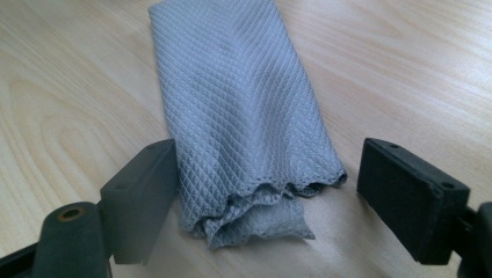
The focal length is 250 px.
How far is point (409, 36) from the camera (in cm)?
14.8
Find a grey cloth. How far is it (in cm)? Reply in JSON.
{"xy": [257, 155], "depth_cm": 8.6}
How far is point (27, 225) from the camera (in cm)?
10.0
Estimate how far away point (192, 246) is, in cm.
9.5
